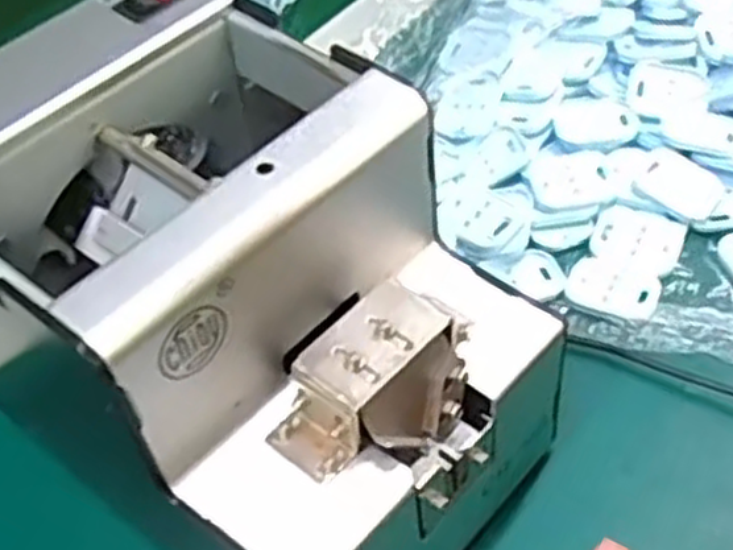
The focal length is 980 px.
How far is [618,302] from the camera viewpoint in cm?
41.5

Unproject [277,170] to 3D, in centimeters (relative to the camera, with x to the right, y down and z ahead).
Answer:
(-2.4, -2.9, 27.7)

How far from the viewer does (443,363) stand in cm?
29.6

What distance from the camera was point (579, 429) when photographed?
0.380m

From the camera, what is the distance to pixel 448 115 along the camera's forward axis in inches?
19.43

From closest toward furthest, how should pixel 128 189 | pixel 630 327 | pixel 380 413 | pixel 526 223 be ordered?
pixel 380 413 → pixel 128 189 → pixel 630 327 → pixel 526 223

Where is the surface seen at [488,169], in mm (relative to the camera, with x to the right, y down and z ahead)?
(59, -51, 469)

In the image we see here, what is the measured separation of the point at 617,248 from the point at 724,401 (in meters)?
0.090

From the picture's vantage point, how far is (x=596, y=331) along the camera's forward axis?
40.6cm

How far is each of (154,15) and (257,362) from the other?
0.117 metres

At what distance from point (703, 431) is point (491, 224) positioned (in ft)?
0.439

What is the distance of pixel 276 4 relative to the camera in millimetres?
593

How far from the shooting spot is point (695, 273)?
0.424 metres

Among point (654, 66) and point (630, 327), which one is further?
point (654, 66)

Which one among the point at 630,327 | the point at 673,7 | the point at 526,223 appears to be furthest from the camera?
the point at 673,7

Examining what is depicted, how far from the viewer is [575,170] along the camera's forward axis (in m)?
0.454

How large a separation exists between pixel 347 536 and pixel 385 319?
0.063m

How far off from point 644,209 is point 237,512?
0.253 metres

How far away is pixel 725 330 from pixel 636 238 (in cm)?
6.3

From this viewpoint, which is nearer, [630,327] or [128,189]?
[128,189]

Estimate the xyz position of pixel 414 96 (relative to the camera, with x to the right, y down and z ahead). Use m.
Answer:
(0.015, -0.053, 0.297)

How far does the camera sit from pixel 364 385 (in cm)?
27.7

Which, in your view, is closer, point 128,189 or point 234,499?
point 234,499
